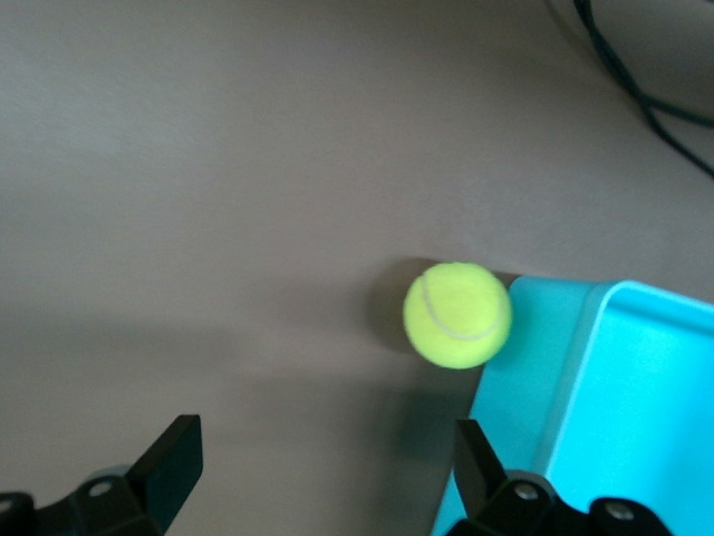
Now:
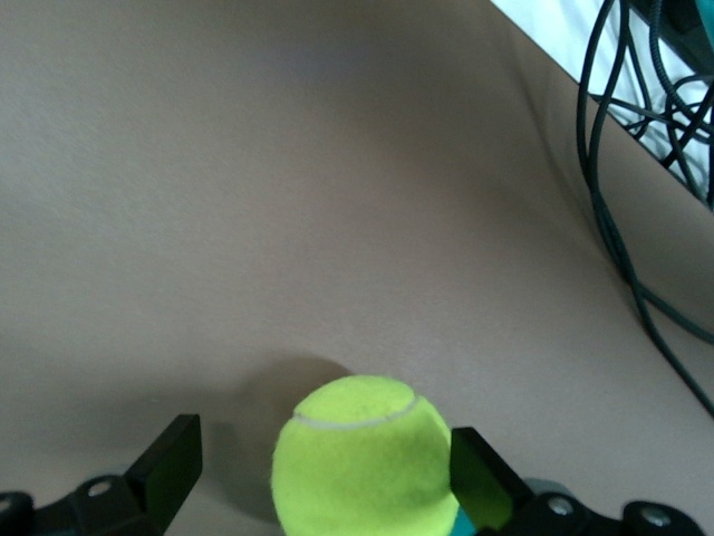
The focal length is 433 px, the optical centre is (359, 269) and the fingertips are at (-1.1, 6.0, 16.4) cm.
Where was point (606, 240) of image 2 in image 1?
[610, 69]
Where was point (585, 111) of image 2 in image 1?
out of view
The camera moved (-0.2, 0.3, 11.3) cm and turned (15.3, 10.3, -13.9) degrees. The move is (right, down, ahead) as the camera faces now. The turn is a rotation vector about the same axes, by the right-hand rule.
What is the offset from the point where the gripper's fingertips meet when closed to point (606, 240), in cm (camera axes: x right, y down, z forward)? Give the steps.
Match in image 1: (610, 69)
Lens distortion: small
Corrected for the turn = (610, 69) rotated by (-15.3, -10.3, 13.9) degrees = (525, 253)
Shift in x = 525 - 606 = -81 px
Pixels from centre = 525 - 359 = 166 px
Depth = (focal length · move right - pixels from centre · move ahead) / shift = (433 · (-0.2) - 166 · 11.3) / (-81) = (-86.6 - 1875.8) / (-81) = -1962.4 / (-81) = 24.2 cm
Right of the camera ≈ 13.9 cm
Down from the camera ≈ -1.7 cm
Offset = (right, down, depth) - fingertips = (13.9, -1.7, 24.2) - (-1.1, 6.0, 16.4) = (15.0, -7.7, 7.8) cm
If I closed now, would that point be between the fingertips? no
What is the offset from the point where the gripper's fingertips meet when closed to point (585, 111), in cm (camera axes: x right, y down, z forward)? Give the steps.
Match in image 1: out of view, so can't triangulate
Depth by eye ≈ 24.0 cm
Right of the camera ≈ 12.6 cm
Down from the camera ≈ -8.9 cm
Offset = (right, down, depth) - fingertips = (12.6, -8.9, 24.0) - (-1.1, 6.0, 16.4) = (13.7, -14.9, 7.6) cm
If I closed now, would that point be between the fingertips? no
